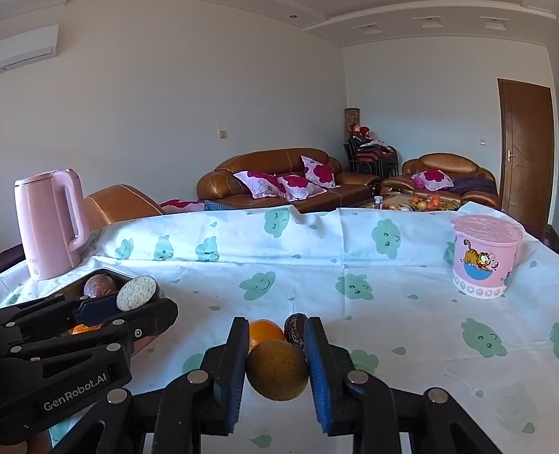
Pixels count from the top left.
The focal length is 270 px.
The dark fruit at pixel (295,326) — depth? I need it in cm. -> Maybe 21.6 centimetres.
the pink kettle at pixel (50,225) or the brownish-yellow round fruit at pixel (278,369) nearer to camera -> Should be the brownish-yellow round fruit.
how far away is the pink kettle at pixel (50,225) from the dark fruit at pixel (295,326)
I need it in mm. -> Roughly 522 millimetres.
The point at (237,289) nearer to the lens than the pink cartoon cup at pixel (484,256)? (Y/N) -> N
